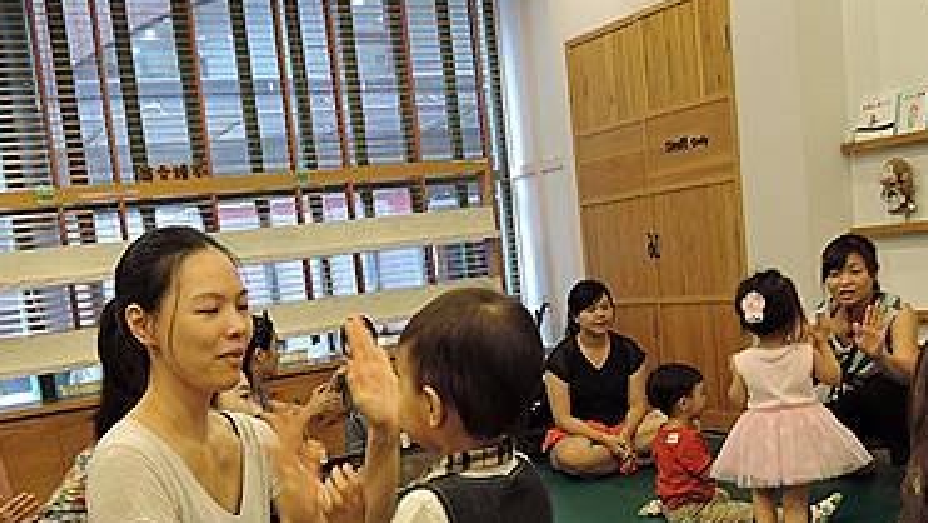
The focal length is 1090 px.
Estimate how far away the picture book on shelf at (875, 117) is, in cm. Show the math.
Edges: (853, 122), (897, 122)
True span ≈ 21.3 cm
Apparent span = 897 - 853 = 44 px
Depth = focal length · true span / apparent span = 1090 · 21.3 / 44 = 527.7 cm
